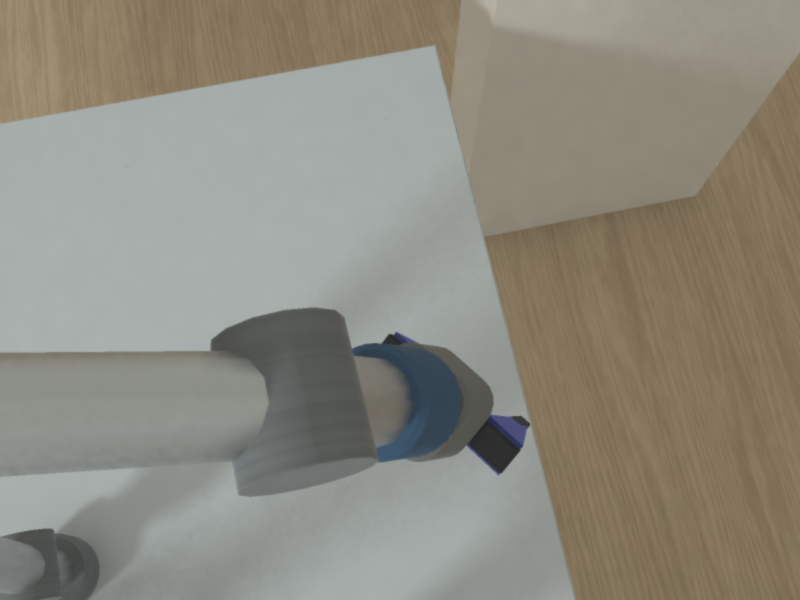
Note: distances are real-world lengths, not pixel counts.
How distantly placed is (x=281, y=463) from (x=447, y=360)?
16.6 cm

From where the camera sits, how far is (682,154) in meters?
1.617

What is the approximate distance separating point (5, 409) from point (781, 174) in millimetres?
1806

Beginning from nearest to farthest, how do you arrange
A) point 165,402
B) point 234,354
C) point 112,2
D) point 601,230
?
1. point 165,402
2. point 234,354
3. point 601,230
4. point 112,2

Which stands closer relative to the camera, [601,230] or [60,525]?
[60,525]

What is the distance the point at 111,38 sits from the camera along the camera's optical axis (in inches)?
76.21

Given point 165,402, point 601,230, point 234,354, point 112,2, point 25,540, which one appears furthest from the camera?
point 112,2

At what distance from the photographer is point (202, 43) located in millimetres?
1932

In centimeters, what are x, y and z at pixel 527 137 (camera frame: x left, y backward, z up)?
(-19.4, -142.8, 24.7)

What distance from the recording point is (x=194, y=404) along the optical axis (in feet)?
1.030

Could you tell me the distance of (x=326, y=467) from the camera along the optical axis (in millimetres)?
331

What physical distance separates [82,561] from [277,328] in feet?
2.009

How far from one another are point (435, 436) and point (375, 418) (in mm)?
61

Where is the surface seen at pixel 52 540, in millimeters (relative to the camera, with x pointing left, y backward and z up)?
(294, -794, -203)

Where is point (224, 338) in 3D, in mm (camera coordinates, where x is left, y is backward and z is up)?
(64, -340, -14)

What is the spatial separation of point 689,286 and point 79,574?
1.277 metres

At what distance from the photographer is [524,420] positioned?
1.830 ft

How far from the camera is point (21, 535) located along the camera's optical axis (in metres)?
0.774

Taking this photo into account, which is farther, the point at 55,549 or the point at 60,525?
the point at 60,525

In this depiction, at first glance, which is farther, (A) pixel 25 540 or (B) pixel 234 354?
(A) pixel 25 540

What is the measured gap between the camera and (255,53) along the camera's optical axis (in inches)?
75.80

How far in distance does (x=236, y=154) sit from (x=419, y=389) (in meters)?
0.662

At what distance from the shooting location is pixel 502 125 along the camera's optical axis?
54.06 inches
